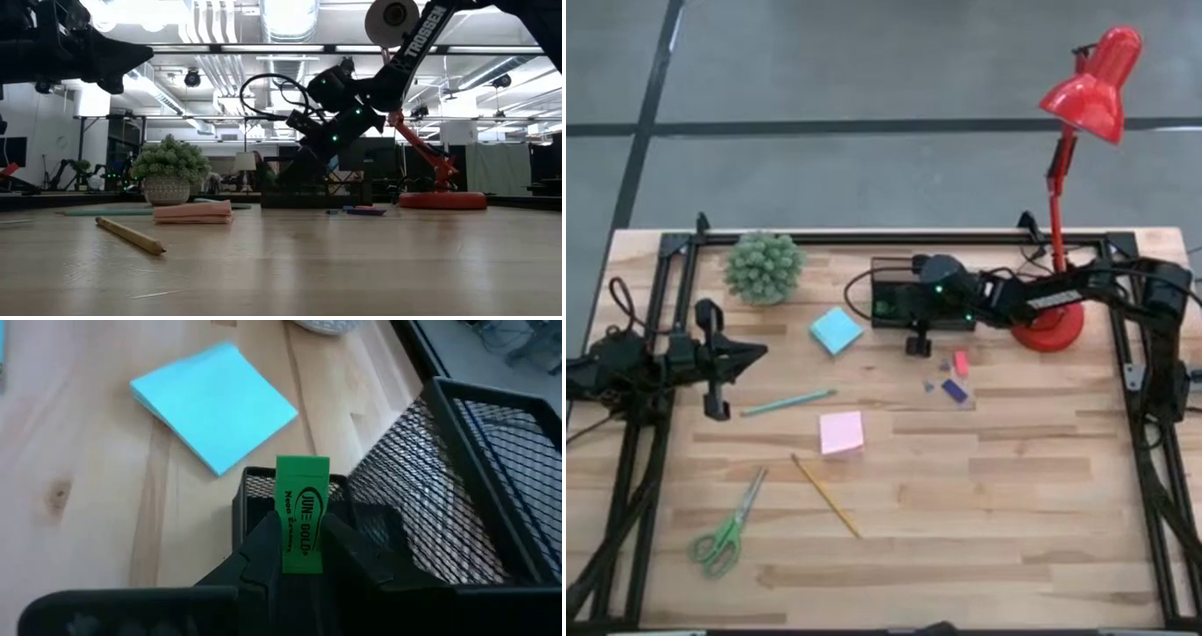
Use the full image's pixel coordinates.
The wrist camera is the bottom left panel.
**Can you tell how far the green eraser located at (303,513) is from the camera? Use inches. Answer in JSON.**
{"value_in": 4.0}

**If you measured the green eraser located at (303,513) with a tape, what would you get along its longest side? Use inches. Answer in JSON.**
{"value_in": 1.8}

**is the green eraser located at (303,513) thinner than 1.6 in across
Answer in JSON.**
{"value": true}

